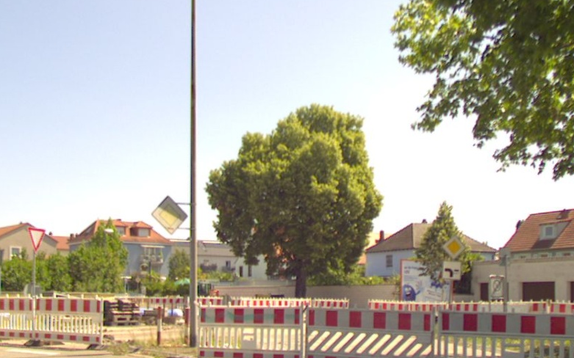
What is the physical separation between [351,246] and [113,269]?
13740 mm

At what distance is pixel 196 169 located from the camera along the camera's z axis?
603 inches

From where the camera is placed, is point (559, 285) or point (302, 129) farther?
point (302, 129)

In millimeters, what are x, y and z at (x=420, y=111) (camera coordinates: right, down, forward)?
(2622, -1287, 15025)

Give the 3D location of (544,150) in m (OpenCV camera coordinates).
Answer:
(5.61, -0.57, 16.60)

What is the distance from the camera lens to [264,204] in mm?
42505

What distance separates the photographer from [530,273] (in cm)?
4103

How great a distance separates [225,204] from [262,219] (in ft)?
9.78

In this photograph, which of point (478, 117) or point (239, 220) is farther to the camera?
point (239, 220)

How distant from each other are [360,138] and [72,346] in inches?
1274

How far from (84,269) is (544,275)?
80.3 ft

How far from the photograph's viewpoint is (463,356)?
52.3ft

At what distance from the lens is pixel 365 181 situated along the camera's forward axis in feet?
146

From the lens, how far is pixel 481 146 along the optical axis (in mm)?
15187

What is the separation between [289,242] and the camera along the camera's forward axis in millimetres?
45524

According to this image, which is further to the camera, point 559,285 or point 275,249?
point 275,249

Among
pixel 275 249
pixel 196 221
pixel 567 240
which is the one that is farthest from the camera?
pixel 567 240

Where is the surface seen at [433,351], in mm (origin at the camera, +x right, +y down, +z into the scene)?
(3446, 3974, 17189)

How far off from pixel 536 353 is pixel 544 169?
12.8 feet

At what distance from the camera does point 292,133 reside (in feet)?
145

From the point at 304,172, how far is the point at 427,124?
26519 mm

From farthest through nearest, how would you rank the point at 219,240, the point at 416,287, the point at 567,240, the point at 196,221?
1. the point at 567,240
2. the point at 219,240
3. the point at 416,287
4. the point at 196,221

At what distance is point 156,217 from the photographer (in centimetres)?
1463
